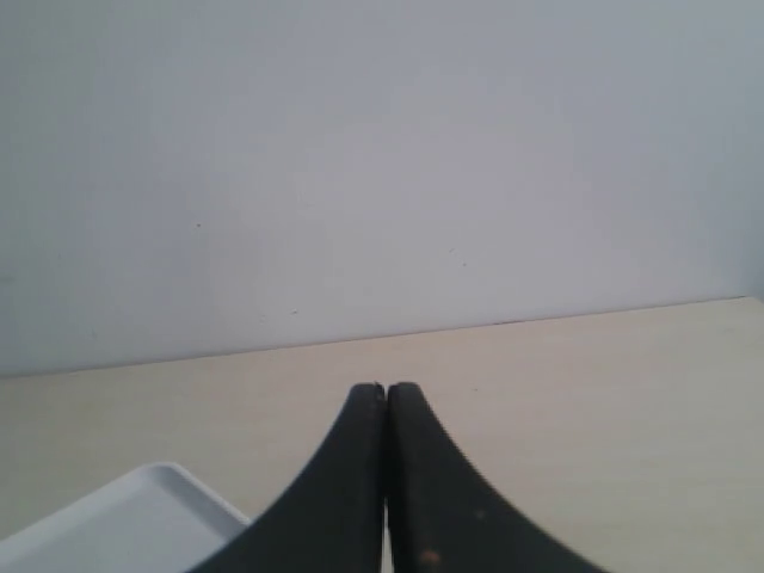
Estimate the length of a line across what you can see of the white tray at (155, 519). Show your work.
Physical span ≈ 16.3 cm
Edge pixels: (44, 518), (246, 518)
Span in pixels = 246 - 44 = 202 px
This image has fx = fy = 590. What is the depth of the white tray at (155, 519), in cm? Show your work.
Depth = focal length * physical span / span in pixels = 590 * 16.3 / 202 = 47.6 cm
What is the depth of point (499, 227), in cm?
67.3
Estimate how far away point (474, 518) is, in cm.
7.1
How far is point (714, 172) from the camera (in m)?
0.652
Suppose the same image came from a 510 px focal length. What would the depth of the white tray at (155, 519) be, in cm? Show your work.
Depth = focal length * physical span / span in pixels = 510 * 16.3 / 202 = 41.2 cm
